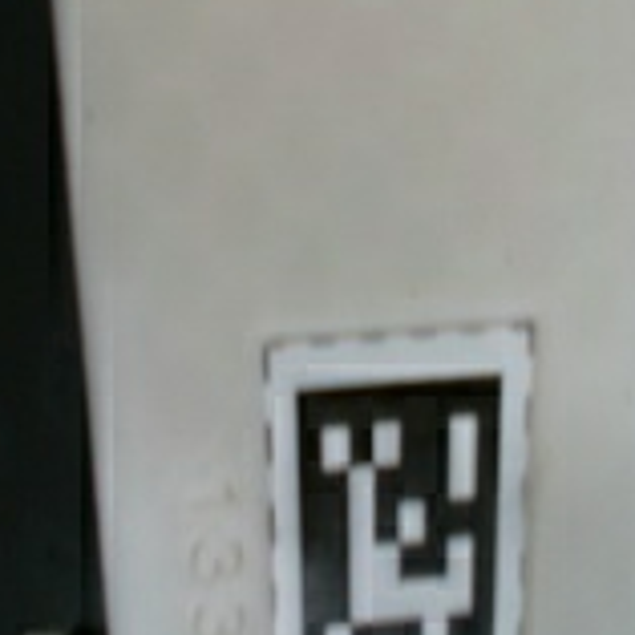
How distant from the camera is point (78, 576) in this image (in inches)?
9.94

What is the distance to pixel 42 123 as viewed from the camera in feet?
0.73

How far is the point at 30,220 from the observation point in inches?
9.01

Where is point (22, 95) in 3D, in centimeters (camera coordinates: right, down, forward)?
(-9.9, -4.2, 22.1)

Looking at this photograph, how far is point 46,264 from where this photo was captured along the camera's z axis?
0.23m

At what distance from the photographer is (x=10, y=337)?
237 millimetres

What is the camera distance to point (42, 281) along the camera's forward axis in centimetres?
23.3

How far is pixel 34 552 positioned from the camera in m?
0.25

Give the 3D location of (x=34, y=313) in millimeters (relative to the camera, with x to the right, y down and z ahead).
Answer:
(-101, -1, 235)

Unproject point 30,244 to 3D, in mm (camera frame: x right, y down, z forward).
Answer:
(-101, -14, 230)

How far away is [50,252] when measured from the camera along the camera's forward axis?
231mm

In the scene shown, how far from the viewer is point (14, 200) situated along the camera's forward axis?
228 millimetres
